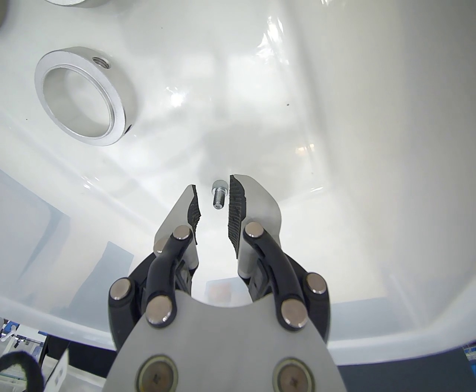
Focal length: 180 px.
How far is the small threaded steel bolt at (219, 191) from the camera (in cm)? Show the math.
Physical size: about 2.3 cm
Edge pixels: (219, 179), (219, 209)
Size in the image = 209 - 179 = 30 px
Depth = focal length * physical size / size in the image = 180 * 2.3 / 30 = 13.8 cm
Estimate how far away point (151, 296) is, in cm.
6.1
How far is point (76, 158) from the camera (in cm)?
13.3
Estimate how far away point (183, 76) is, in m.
0.09
